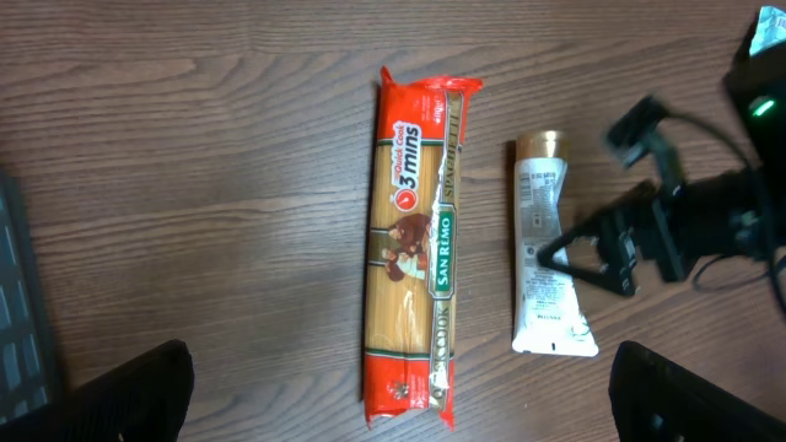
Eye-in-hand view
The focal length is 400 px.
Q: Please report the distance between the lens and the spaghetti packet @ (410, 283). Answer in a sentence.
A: The photo places the spaghetti packet @ (410, 283) at a depth of 33.4 cm.
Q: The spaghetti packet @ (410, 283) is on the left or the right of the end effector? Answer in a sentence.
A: The spaghetti packet @ (410, 283) is positioned to the gripper's right.
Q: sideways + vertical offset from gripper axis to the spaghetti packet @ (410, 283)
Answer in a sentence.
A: To center the spaghetti packet @ (410, 283) on the tool axis, the gripper moves 1.4 cm to the right and 12.0 cm down.
